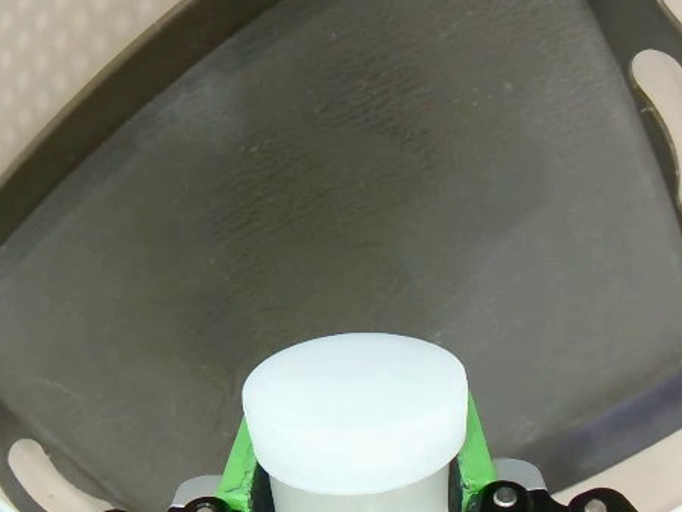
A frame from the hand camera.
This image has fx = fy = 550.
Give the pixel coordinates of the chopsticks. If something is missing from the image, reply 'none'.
none
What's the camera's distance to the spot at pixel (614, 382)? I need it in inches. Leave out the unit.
10.3
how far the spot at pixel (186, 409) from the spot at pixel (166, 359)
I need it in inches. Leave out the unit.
1.3
